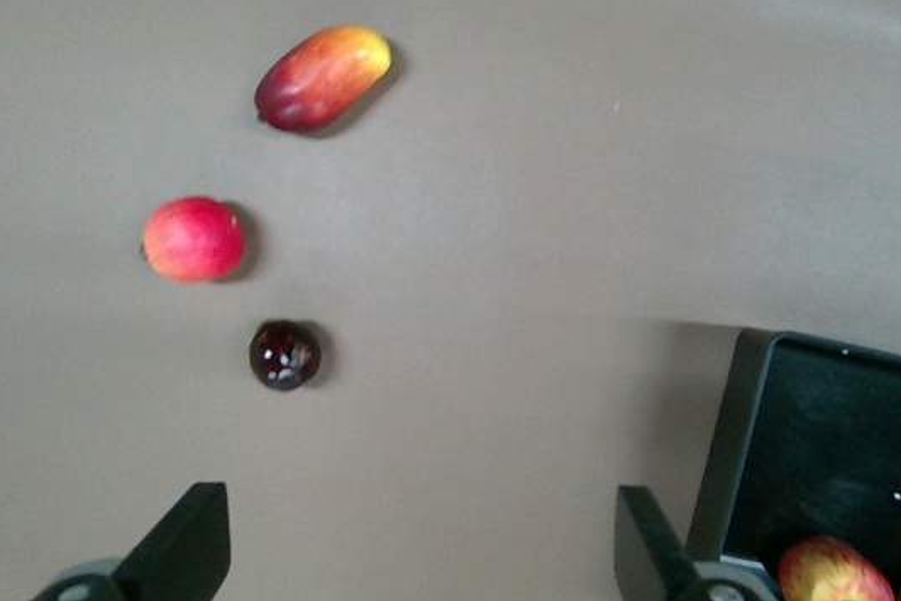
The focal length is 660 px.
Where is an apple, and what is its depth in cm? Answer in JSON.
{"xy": [823, 576], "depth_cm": 48.0}
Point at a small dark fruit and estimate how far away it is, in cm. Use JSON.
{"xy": [285, 352], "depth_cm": 54.5}
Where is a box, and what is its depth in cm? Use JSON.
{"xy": [823, 449], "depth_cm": 53.6}
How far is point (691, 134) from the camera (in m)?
0.542
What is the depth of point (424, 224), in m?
0.574
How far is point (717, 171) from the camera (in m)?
0.540
